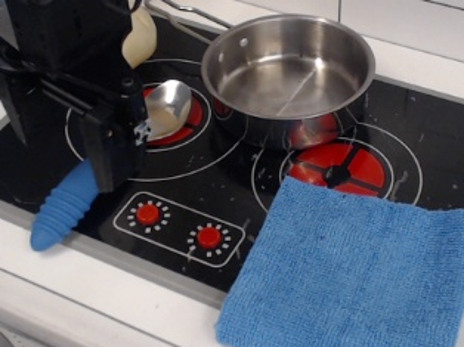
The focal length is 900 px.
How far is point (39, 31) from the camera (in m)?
0.375
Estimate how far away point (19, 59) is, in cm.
42.5
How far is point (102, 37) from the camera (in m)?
0.396
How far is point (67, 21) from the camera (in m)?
0.376
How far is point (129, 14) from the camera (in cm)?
40.3
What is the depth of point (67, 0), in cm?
37.1
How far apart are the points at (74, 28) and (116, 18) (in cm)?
2.3
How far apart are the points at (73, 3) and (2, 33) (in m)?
0.054
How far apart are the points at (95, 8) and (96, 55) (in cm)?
2.1
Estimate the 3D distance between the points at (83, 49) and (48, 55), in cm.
1.6
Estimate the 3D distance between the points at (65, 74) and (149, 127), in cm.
4.2
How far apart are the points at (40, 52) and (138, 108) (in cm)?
4.9
